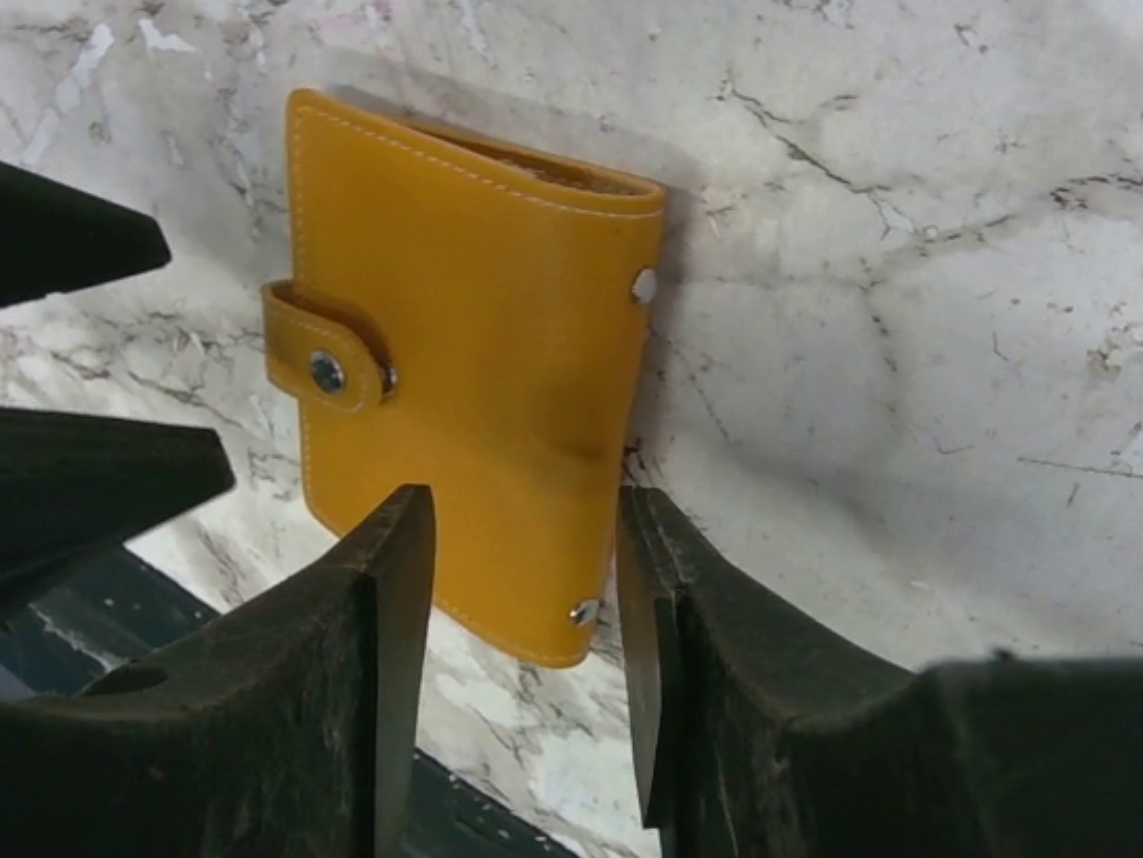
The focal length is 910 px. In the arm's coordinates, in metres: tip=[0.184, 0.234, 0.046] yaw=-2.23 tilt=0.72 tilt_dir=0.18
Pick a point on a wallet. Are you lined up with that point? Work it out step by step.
Wallet: at (461, 301)
Spot straight below the gripper: (591, 455)
Gap right in the image ~ -0.024 m
Gap up in the image ~ 0.027 m
Image right, in the arm's axes = (cos(yaw), sin(yaw)) = (cos(-2.23), sin(-2.23)) = (-0.612, -0.790)
Image up, in the arm's axes = (-sin(yaw), cos(yaw)) = (0.790, -0.612)
Move = gap right * image right + gap up * image up = -0.024 * (-0.612, -0.790) + 0.027 * (0.790, -0.612) = (0.036, 0.002) m
Target = tip + move = (0.184, 0.234) + (0.036, 0.002) = (0.220, 0.236) m
Distance to move = sqrt(0.036**2 + 0.002**2) = 0.036 m
Lined up (within 0.02 m)? 0.036 >= 0.02, so no
